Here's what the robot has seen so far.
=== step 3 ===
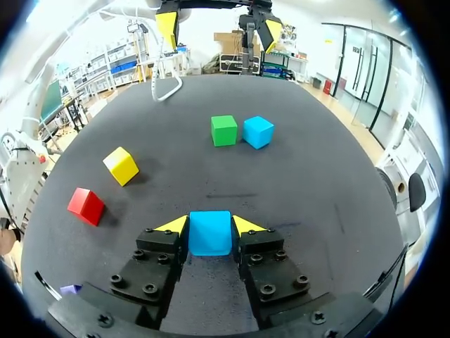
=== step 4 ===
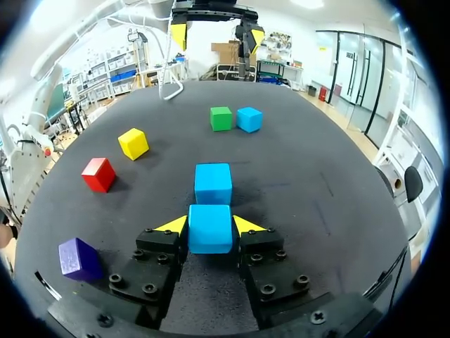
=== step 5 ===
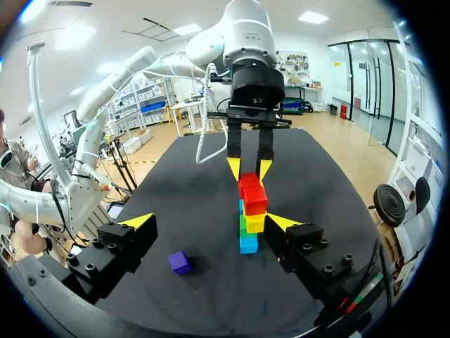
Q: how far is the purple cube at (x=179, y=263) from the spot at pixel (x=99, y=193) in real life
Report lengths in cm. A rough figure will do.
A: 54
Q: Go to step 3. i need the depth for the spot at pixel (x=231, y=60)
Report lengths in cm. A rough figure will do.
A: 289
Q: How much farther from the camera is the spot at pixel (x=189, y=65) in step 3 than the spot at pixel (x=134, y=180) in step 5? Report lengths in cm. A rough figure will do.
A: 134
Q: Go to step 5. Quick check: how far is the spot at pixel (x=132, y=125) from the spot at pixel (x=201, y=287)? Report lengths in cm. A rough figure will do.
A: 545
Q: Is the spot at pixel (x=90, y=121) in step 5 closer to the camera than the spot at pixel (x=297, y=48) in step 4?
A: Yes
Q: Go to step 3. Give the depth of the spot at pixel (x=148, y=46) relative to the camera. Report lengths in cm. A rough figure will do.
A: 284
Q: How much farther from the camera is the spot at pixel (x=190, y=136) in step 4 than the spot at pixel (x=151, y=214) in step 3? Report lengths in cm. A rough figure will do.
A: 9
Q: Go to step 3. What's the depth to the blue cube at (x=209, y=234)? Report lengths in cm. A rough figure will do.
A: 9
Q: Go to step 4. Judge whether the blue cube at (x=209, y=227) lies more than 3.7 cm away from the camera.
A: Yes
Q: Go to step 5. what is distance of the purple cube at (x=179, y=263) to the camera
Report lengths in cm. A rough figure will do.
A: 20
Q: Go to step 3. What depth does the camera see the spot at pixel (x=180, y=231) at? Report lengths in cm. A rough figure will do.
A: 8
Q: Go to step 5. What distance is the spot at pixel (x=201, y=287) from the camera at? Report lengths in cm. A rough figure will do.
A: 18
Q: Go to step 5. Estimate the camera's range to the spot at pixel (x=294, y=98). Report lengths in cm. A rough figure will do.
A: 345
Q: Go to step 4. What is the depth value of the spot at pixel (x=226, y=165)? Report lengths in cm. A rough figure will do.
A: 13
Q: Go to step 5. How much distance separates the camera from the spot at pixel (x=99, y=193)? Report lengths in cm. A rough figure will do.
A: 50
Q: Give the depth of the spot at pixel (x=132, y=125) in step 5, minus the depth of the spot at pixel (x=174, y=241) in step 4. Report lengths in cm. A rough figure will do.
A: 447
